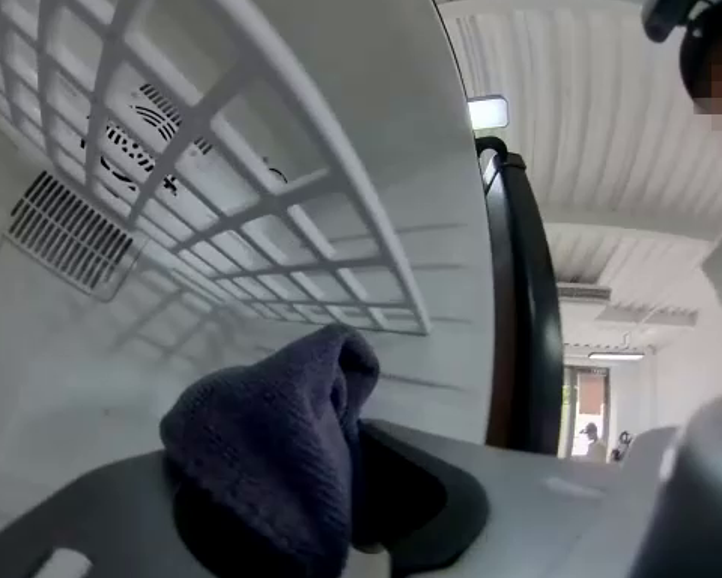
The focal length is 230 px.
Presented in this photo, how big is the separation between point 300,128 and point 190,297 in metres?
0.21

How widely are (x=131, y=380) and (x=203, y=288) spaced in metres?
0.09

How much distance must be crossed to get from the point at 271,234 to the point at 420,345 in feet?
0.59

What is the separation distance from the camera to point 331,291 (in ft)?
0.58

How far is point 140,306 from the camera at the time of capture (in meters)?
0.12

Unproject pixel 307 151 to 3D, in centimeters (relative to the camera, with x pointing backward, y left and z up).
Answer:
(-24.3, 5.8, 16.2)

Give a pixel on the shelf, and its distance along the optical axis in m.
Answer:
[220, 125], 0.051 m

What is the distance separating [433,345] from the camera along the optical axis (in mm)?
126

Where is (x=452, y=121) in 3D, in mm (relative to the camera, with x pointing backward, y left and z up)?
(-191, -91, 159)

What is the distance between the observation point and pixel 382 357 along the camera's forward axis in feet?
0.43

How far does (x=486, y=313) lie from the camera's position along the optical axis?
0.13 m

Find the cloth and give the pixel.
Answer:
(274, 441)

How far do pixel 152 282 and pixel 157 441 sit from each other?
0.407 ft

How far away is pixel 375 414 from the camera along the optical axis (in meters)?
0.12

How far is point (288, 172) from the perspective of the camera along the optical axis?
24.3 centimetres

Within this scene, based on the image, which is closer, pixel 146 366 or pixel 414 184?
pixel 146 366

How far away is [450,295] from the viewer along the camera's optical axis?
14.0 cm

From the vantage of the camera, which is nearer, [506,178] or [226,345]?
[226,345]

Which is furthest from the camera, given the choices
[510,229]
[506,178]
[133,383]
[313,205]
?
[313,205]
